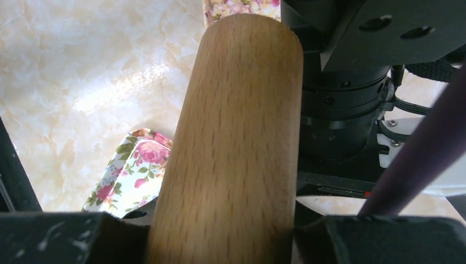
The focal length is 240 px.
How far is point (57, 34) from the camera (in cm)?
26.0
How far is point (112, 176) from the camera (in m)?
0.245
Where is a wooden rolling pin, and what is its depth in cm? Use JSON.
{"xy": [222, 223], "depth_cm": 6.2}
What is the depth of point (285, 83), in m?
0.088
